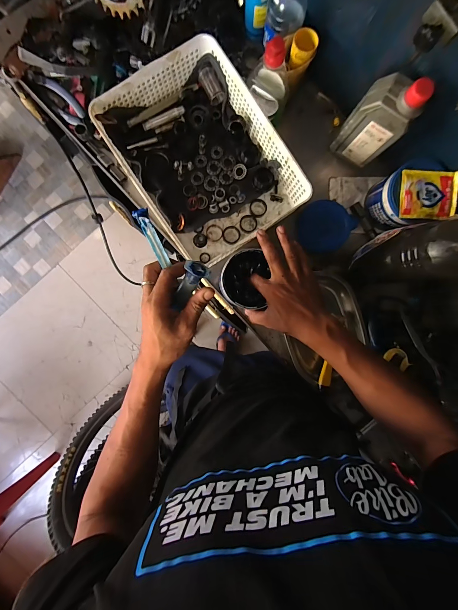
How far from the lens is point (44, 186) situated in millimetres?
1337

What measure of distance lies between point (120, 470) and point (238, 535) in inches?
8.48

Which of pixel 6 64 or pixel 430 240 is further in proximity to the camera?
pixel 6 64

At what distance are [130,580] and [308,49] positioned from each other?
2.288ft

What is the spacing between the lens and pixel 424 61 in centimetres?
39.0

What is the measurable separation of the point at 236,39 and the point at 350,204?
376 mm

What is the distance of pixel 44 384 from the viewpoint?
135.2 centimetres

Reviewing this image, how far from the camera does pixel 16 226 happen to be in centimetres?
134.5

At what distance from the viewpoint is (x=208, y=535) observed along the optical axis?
0.684ft

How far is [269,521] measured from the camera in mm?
213

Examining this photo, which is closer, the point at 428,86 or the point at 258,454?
the point at 258,454

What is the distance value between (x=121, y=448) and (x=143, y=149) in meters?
0.508

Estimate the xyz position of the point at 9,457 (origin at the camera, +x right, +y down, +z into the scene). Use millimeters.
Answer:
(-1132, 788, 1434)

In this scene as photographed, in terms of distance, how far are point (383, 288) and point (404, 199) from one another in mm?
189

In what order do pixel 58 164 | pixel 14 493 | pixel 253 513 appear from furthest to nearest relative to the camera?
pixel 58 164, pixel 14 493, pixel 253 513

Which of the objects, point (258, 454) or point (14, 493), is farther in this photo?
point (14, 493)

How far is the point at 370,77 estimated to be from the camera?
0.463m

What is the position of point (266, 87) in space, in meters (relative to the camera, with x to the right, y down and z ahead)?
(0.062, -0.364, 0.464)

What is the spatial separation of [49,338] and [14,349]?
0.182 m

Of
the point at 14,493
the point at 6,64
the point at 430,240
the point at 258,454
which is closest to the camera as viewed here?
the point at 258,454

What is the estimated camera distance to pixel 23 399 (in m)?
1.367

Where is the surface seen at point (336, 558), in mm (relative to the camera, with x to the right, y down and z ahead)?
(68, 161, 176)

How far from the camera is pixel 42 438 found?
1.402m
